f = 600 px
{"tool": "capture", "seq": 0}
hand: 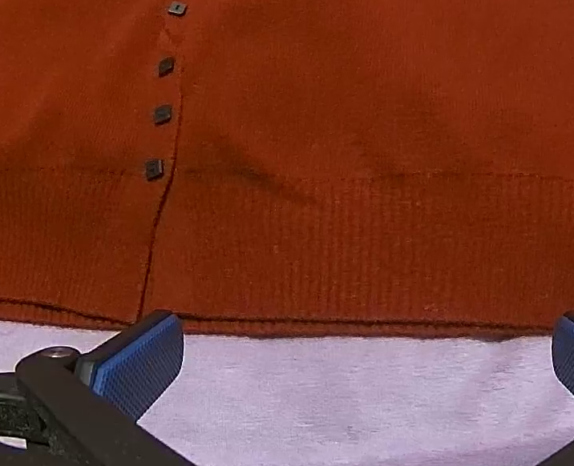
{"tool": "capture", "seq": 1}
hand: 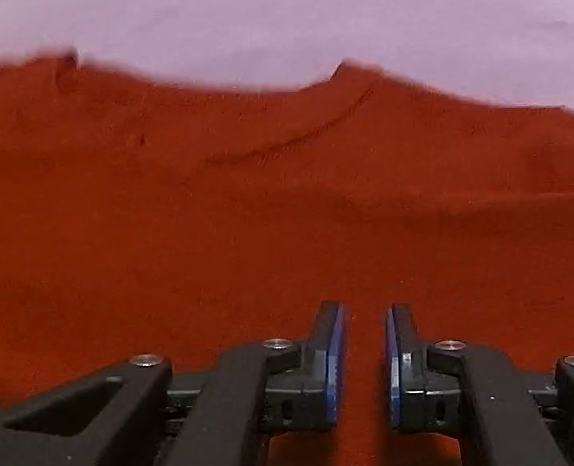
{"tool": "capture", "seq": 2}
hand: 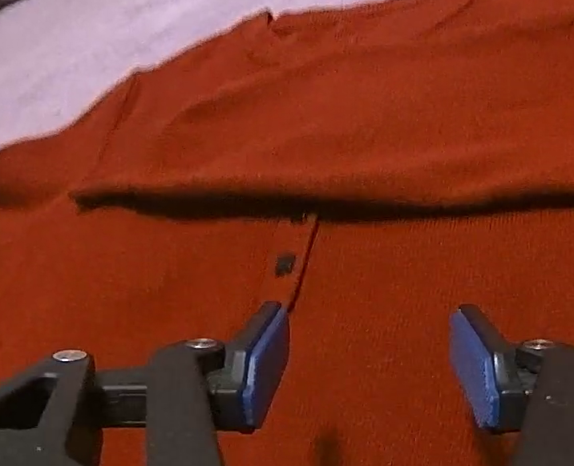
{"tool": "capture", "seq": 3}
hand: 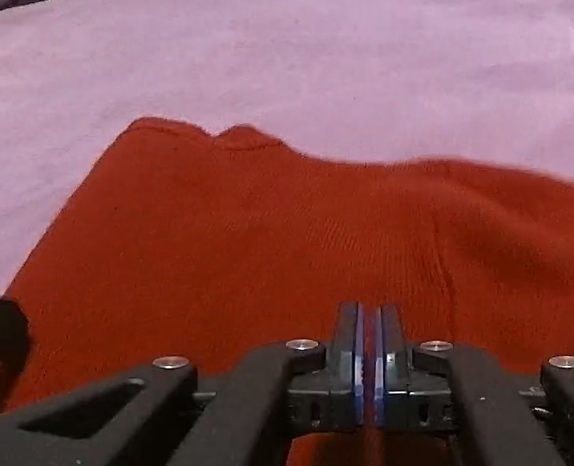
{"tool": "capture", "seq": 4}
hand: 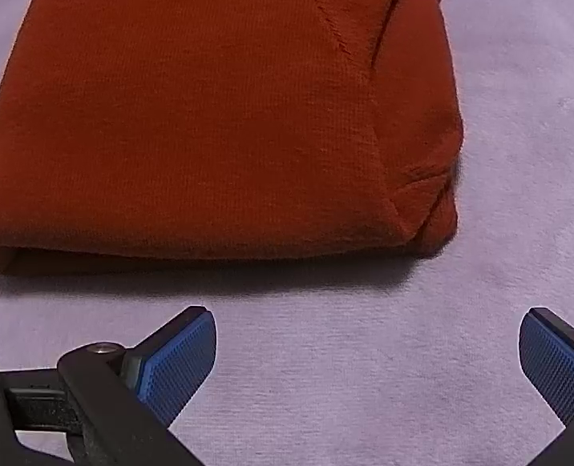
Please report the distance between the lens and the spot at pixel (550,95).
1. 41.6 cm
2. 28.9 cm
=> 2
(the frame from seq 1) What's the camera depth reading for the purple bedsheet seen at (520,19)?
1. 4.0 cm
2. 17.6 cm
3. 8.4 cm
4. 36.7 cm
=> 4
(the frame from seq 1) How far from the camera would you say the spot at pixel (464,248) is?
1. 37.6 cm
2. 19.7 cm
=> 2
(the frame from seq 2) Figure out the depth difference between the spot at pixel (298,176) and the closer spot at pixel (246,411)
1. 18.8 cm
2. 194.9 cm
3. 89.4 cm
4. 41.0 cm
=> 1
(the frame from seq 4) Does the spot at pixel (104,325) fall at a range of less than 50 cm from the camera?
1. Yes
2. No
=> 1
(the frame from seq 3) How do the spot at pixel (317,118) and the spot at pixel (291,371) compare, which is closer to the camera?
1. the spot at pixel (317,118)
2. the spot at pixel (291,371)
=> 2
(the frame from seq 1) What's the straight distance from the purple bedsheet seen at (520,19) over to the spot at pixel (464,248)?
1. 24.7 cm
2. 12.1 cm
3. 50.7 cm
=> 1
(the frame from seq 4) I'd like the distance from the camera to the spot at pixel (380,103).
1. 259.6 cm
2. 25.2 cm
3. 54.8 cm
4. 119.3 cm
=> 2
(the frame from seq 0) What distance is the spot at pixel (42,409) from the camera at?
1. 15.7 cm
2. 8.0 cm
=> 2
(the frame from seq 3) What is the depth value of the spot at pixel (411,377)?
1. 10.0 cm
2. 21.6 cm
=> 1
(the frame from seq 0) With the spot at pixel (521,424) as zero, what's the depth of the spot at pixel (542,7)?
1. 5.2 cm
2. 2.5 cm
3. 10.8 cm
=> 1
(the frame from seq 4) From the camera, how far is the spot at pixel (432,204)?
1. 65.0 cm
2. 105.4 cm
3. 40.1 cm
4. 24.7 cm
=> 4
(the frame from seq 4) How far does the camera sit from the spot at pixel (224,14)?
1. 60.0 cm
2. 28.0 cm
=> 2
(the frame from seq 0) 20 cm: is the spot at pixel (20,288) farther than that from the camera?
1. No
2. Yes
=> 2
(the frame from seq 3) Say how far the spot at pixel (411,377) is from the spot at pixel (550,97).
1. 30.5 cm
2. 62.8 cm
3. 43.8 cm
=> 1
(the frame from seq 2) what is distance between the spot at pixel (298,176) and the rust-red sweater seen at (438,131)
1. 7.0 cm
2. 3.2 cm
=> 1
